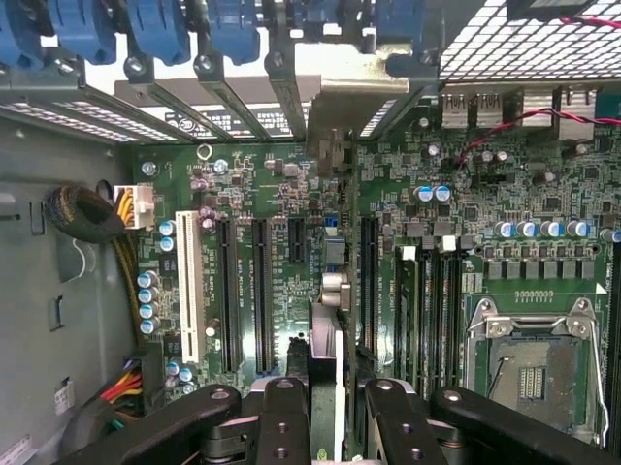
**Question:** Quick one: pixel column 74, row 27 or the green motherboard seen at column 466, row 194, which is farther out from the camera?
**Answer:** green motherboard seen at column 466, row 194

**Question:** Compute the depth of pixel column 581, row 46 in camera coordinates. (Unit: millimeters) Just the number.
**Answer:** 137

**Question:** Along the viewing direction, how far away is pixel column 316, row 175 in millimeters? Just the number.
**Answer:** 218

